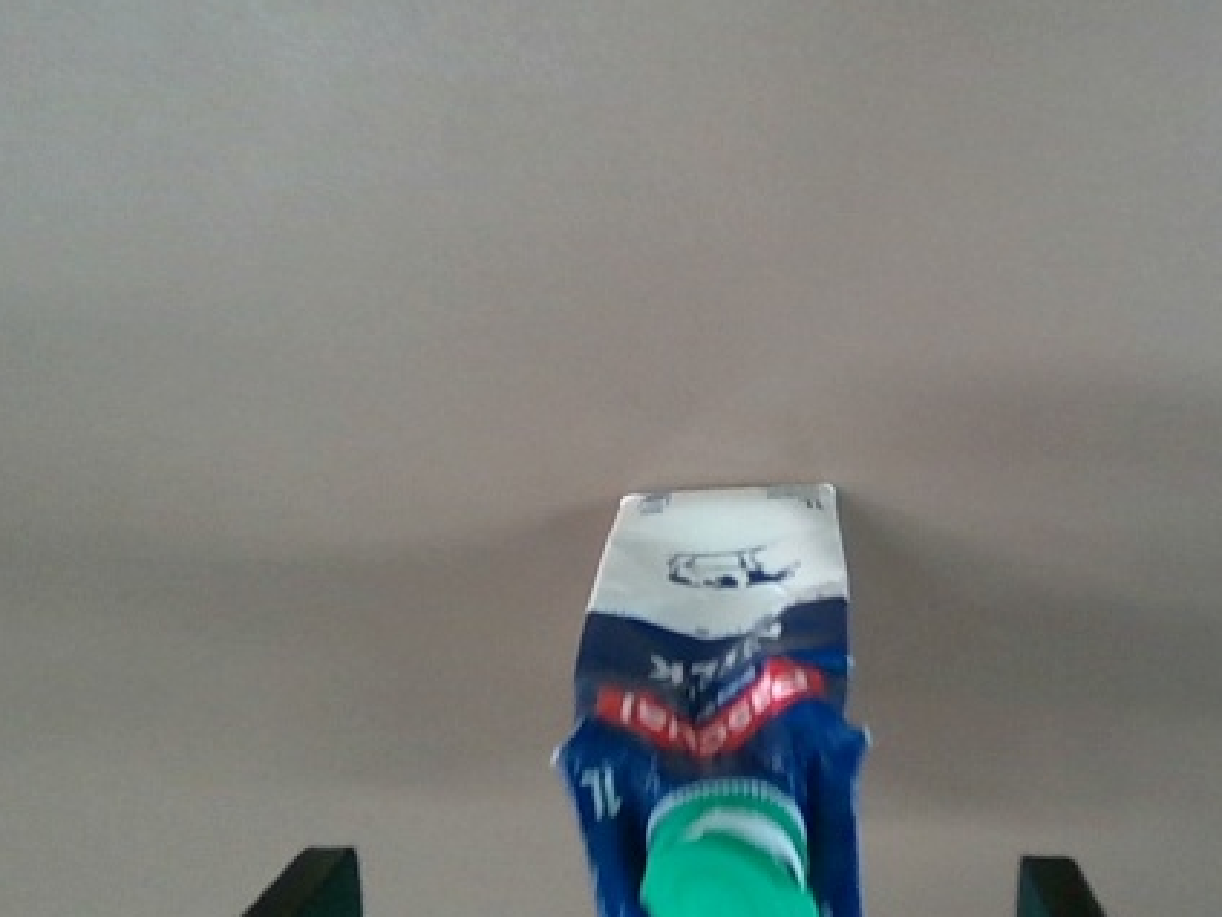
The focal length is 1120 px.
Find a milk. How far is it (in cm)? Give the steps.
Pixel: (719, 765)
Endpoints: (572, 805), (856, 784)
Size in the image = √((856 − 572)² + (805 − 784)²) = 285 px
Real size ≈ 5.9 cm
Depth = focal length × real size ÷ size in the image = 1120 × 5.9 ÷ 285 = 23.2 cm
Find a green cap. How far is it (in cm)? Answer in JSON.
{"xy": [724, 895], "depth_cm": 21.2}
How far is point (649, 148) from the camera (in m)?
0.357
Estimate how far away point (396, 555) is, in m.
0.390
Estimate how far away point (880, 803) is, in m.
0.414
